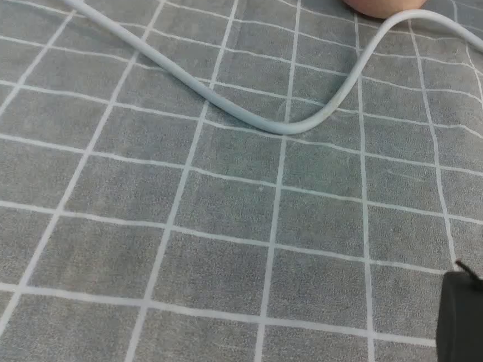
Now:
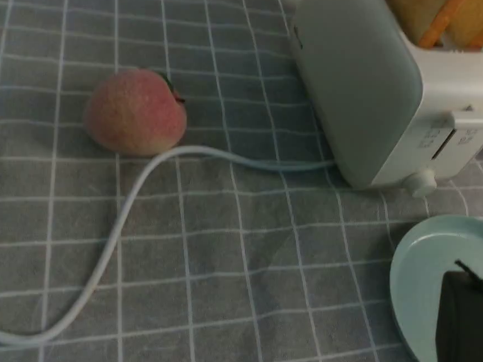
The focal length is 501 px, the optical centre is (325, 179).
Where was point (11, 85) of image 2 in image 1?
out of view
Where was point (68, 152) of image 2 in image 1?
[311, 6]
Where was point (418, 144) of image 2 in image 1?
out of view
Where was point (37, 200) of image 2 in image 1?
[284, 30]
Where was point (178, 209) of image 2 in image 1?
[416, 69]
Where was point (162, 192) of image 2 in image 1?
[399, 54]
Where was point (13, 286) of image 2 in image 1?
[259, 86]
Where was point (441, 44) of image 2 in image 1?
out of view
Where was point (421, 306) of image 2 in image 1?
out of view
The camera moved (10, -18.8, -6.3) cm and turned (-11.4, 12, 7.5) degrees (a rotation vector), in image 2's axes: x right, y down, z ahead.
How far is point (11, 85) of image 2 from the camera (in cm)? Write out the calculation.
Match in image 1: out of view, so can't triangulate
Depth: about 44.2 cm
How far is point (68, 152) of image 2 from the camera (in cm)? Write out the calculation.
Match in image 1: (311, 6)
Lens distortion: small
With the camera's turn undone = (311, 6) rotated by (11.4, -12, -7.5) degrees = (164, -113)
Disparity in y = -113 - 152 = -265 px
Pixels from centre = -113 - 179 = -292 px
Depth = (focal length * move down - pixels from centre * move ahead) / disparity = (501 * (-18.8) - (-292) * (-6.3)) / (-265) = (-9418.8 - 1839.6) / (-265) = -11258.4 / (-265) = 42.5 cm
